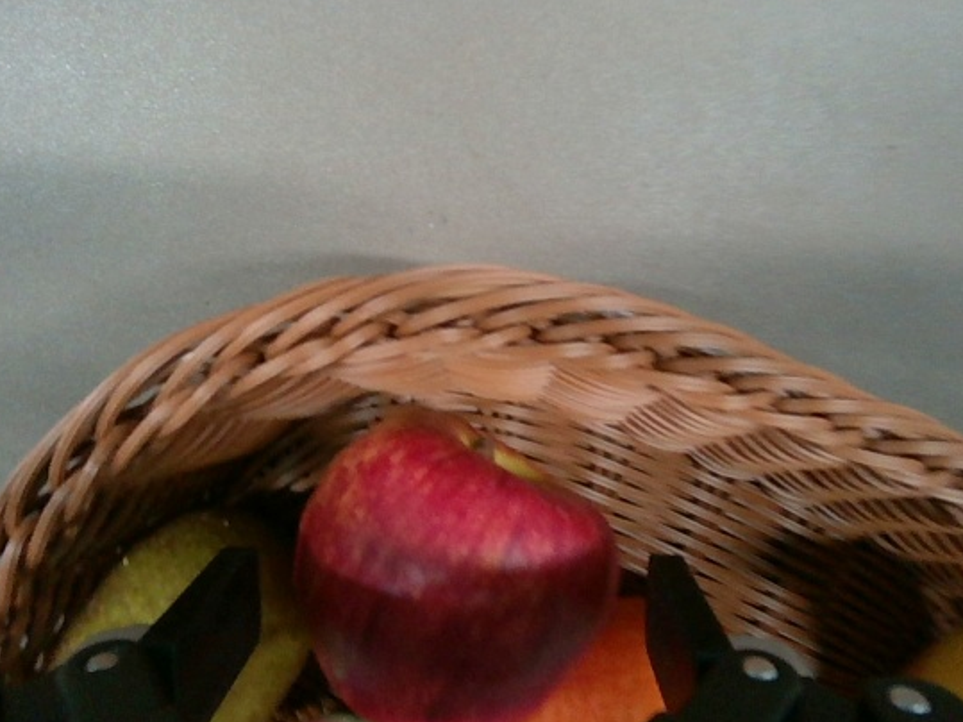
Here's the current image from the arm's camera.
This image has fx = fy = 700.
required jaw opening for the red apple at (452, 576) (centimetres):
6.6
